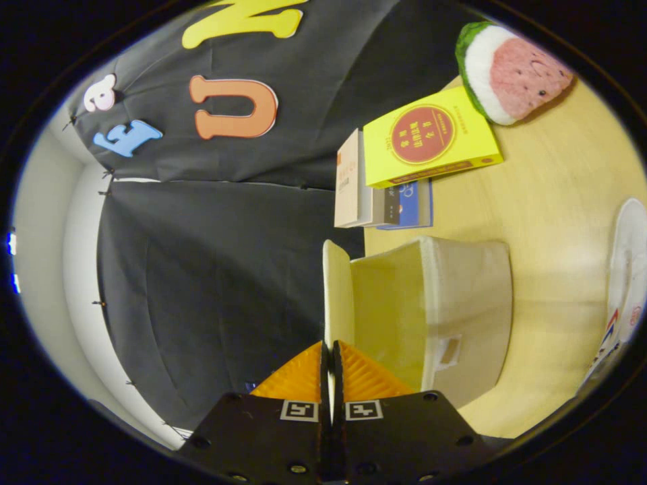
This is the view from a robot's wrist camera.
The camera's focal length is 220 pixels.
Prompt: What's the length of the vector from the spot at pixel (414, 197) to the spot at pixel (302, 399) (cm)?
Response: Roughly 41.8 cm

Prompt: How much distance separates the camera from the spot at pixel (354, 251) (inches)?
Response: Roughly 40.3 in

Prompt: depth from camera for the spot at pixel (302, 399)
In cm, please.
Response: Roughly 6.9 cm

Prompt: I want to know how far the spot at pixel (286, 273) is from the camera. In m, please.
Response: Roughly 1.004 m

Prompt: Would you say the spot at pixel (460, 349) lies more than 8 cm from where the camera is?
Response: Yep

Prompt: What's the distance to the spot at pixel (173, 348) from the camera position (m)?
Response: Roughly 0.865 m

